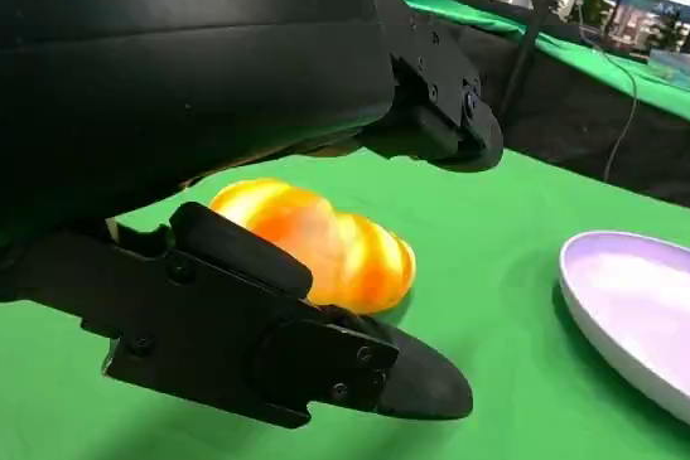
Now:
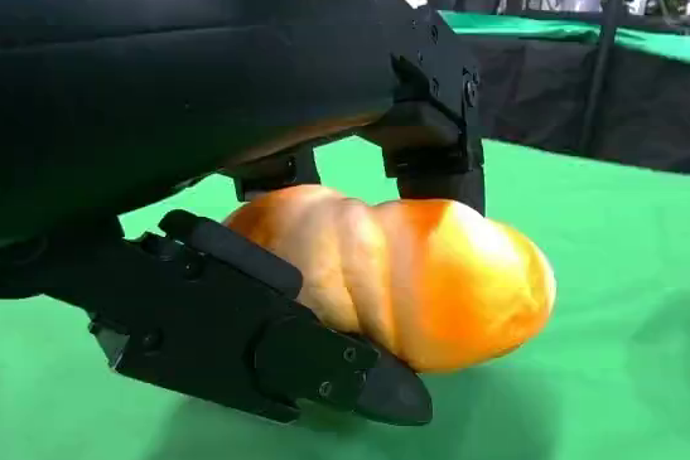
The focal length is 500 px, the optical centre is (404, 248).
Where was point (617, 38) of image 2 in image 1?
[537, 41]
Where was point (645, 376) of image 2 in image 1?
[504, 298]
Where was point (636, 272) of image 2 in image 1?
[512, 236]
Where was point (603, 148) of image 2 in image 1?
[512, 135]
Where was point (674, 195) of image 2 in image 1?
[552, 186]
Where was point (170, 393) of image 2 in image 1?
hidden
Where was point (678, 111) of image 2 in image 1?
[575, 115]
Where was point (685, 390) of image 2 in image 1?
[526, 308]
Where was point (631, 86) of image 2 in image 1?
[542, 86]
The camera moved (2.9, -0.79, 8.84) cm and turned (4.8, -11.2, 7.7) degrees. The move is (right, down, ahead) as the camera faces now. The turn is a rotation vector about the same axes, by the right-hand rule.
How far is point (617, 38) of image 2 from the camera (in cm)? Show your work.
Same point in image 1: (537, 41)
Lens distortion: small
With the camera's turn undone = (537, 41) rotated by (-4.8, 11.2, -7.7) degrees = (614, 53)
Shift in y = 53 − 38 = 15 px
Pixels from centre = 53 − 248 = -195 px
Depth = (focal length × move down − pixels from centre × move ahead) / shift = (500 × (-0.79) − (-195) × 8.84) / 15 = (-395 − (-1723.8)) / 15 = 1328.8 / 15 = 88.6 cm
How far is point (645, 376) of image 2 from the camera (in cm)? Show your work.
Same point in image 1: (504, 298)
Lens distortion: small
With the camera's turn undone = (504, 298) rotated by (-4.8, 11.2, -7.7) degrees = (622, 323)
Shift in y = 323 − 376 = -53 px
Pixels from centre = 323 − 248 = 75 px
Depth = (focal length × move down − pixels from centre × move ahead) / shift = (500 × (-0.79) − 75 × 8.84) / (-53) = (-395 − 663) / (-53) = -1058 / (-53) = 20.0 cm
